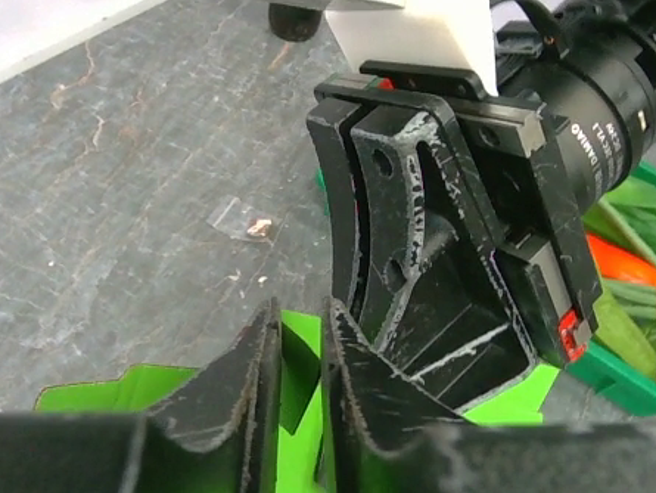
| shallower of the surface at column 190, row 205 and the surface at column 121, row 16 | the surface at column 190, row 205 |
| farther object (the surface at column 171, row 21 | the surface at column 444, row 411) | the surface at column 171, row 21 |
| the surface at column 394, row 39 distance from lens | 0.154m |
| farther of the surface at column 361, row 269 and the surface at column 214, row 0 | the surface at column 214, row 0 |
